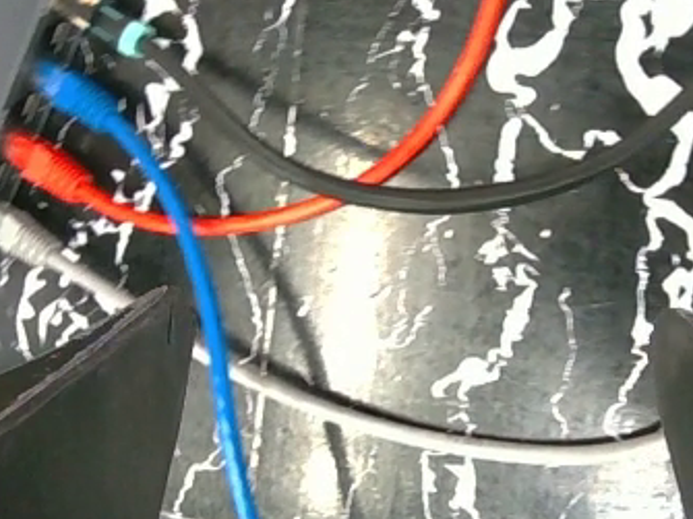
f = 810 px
Should a rope on the red plug be pulled rightwards to centre it in the frame?
Options: yes | no
-> yes
Do you agree or disagree: the gripper isn't to the left of the red plug in the wrist camera image.
Options: disagree | agree
-> agree
